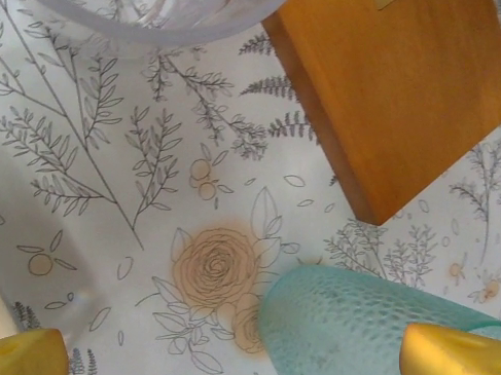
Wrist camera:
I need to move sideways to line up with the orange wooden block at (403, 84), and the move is 85mm right.
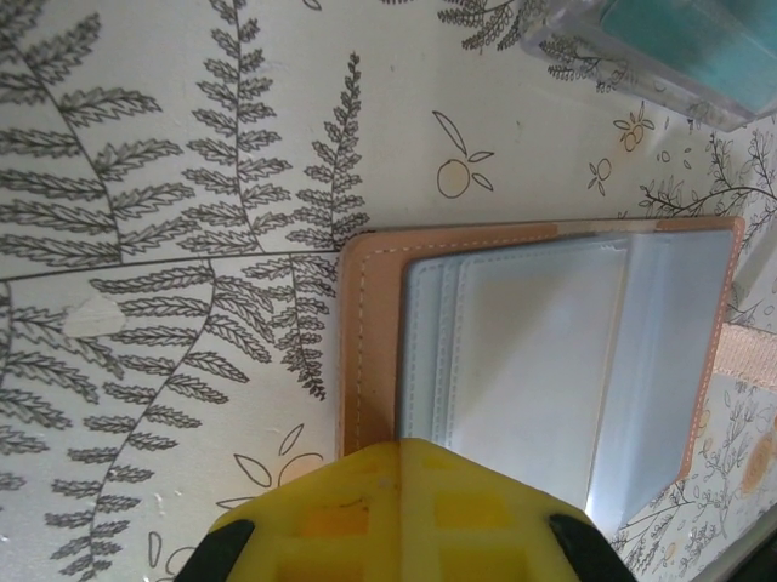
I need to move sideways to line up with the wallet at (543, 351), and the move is 34mm right.
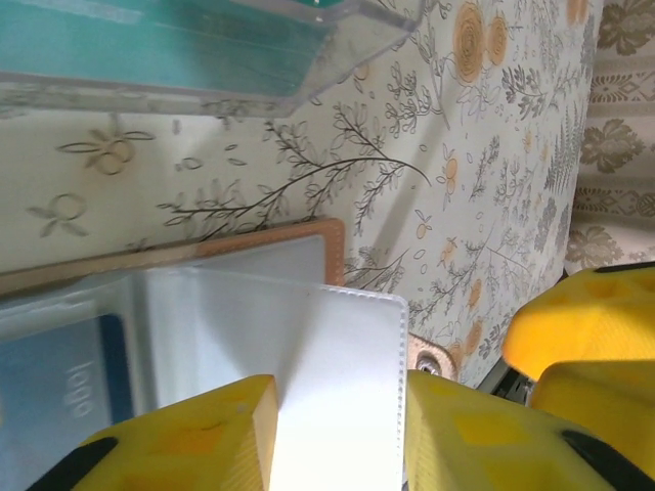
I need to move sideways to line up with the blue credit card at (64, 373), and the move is 55mm left.
